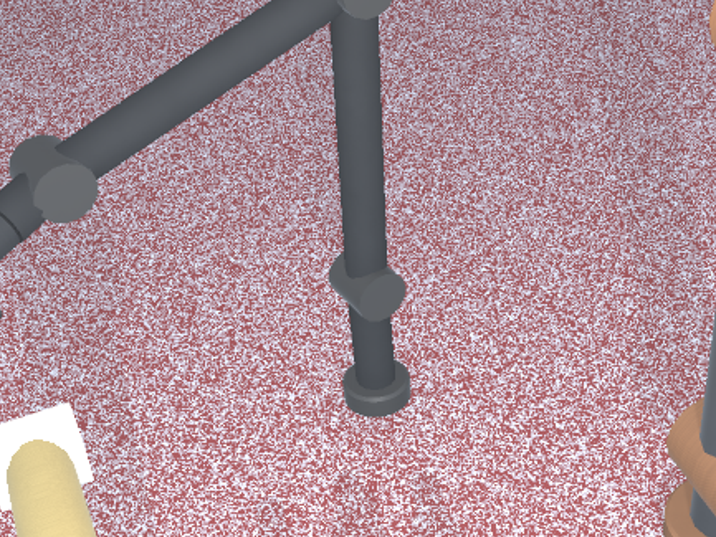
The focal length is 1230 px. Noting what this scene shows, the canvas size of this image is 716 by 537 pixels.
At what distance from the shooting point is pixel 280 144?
2.164m

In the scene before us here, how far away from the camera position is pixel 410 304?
1.779 meters

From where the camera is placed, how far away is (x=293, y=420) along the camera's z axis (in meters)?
1.607

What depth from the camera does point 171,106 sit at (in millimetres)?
1273

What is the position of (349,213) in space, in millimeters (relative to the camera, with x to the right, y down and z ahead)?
(-9, -63, 1434)

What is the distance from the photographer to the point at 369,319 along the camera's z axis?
58.97 inches

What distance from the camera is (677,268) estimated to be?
1797 mm

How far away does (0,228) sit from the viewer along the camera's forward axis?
4.082ft

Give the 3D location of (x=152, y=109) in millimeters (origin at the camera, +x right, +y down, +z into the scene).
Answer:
(-205, -160, 1271)

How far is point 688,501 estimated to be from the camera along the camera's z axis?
139.1 cm

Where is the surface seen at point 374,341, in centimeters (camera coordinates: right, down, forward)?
(2.1, 9.1, 154.0)

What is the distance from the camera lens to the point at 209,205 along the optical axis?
6.648 feet
